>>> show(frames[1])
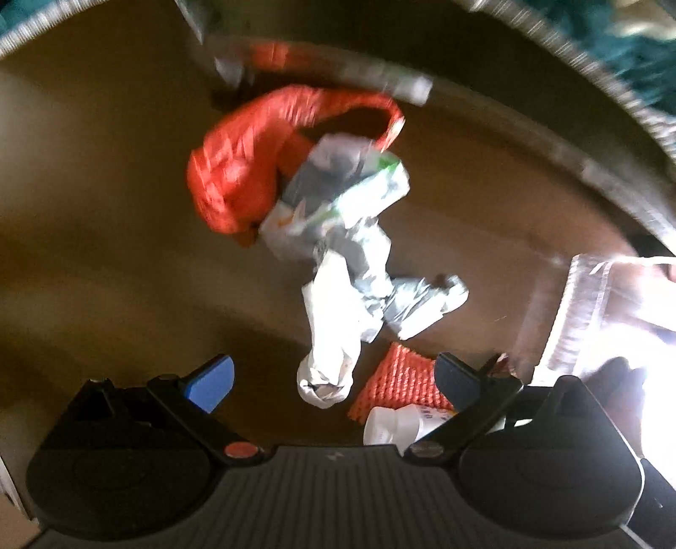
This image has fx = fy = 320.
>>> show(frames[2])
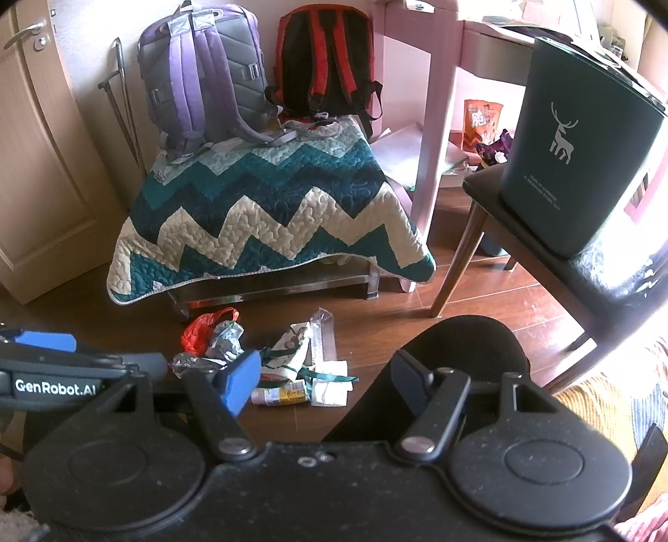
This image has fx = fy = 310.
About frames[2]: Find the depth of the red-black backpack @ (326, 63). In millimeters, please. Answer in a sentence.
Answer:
The range from the camera to the red-black backpack @ (326, 63) is 691 mm.
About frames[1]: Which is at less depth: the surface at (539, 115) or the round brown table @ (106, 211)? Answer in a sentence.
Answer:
Weighing the surface at (539, 115) against the round brown table @ (106, 211) for camera distance, the nearer is the surface at (539, 115).
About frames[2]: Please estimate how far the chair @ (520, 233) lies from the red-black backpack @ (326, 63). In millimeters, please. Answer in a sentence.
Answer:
A string stretched from the chair @ (520, 233) to the red-black backpack @ (326, 63) would measure 657 mm.
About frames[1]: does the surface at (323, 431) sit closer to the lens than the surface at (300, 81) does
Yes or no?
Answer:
No
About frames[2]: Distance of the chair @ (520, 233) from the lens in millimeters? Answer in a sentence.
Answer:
The distance between the lens and the chair @ (520, 233) is 449 mm.
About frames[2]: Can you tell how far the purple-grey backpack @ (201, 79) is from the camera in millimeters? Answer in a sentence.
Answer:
The z-distance from the camera to the purple-grey backpack @ (201, 79) is 561 mm.
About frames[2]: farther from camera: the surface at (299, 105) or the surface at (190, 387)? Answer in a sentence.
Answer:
Between the surface at (299, 105) and the surface at (190, 387), the object deeper in the scene is the surface at (299, 105).
